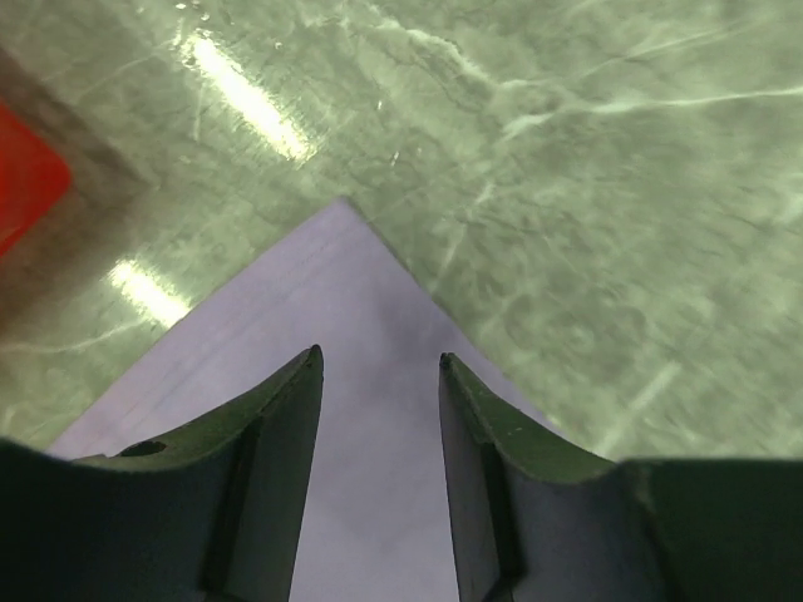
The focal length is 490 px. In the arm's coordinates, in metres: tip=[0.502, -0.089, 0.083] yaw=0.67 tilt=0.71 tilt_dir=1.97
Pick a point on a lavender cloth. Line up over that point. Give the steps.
Lavender cloth: pixel (328, 287)
Where the gripper would land: (354, 316)
Offset right in the picture ~ -0.011 m
Offset up in the picture ~ 0.012 m
Picture right, in the arm's axes = (cos(yaw), sin(yaw)) = (cos(0.67), sin(0.67)) = (0.784, 0.621)
Picture up, in the arm's axes = (-sin(yaw), cos(yaw)) = (-0.621, 0.784)
Move = offset right * picture right + offset up * picture up = -0.011 * (0.784, 0.621) + 0.012 * (-0.621, 0.784) = (-0.016, 0.003) m
New position = tip + move = (0.502, -0.089) + (-0.016, 0.003) = (0.486, -0.086) m
Distance to move = sqrt((-0.016)**2 + 0.003**2) = 0.016 m
Lined up to begin with (within 0.02 m)? 0.016 < 0.02, so yes
